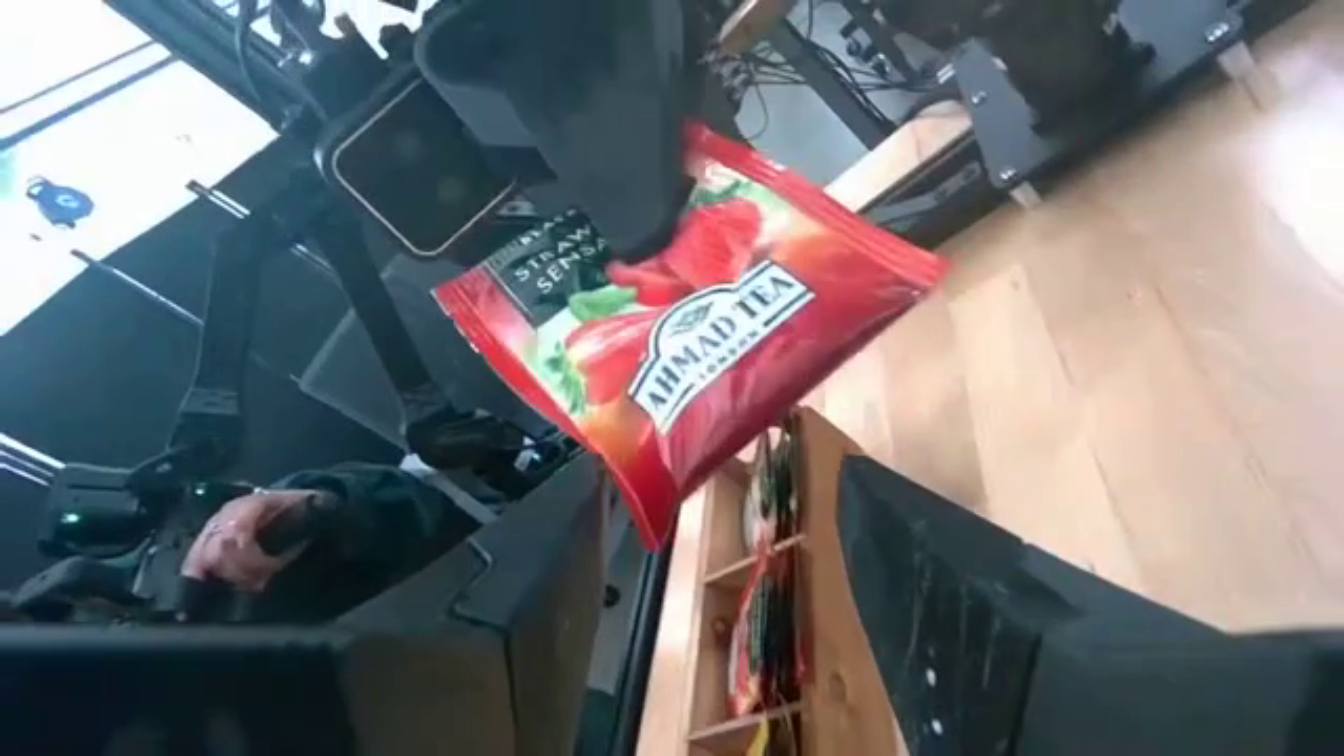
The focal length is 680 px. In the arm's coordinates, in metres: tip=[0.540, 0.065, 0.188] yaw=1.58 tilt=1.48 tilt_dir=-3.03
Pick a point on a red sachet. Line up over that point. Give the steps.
Red sachet: pixel (704, 334)
Where the gripper would land: (735, 492)
Error right in the picture ≈ 0.011 m, after correcting for the viewing angle (in raw pixels, the point is left of the landing spot)
Error up in the picture ≈ 0.017 m
Picture right, in the arm's axes = (cos(yaw), sin(yaw)) = (cos(1.58), sin(1.58)) = (-0.009, 1.000)
Picture up, in the arm's axes = (-sin(yaw), cos(yaw)) = (-1.000, -0.009)
Move = error right * picture right + error up * picture up = 0.011 * (-0.009, 1.000) + 0.017 * (-1.000, -0.009) = (-0.017, 0.011) m
New position = tip + move = (0.540, 0.065) + (-0.017, 0.011) = (0.523, 0.076) m
Distance to move = sqrt((-0.017)^2 + 0.011^2) = 0.02025 m
Lined up already (within 0.02 m)? 0.02025 >= 0.02, so no
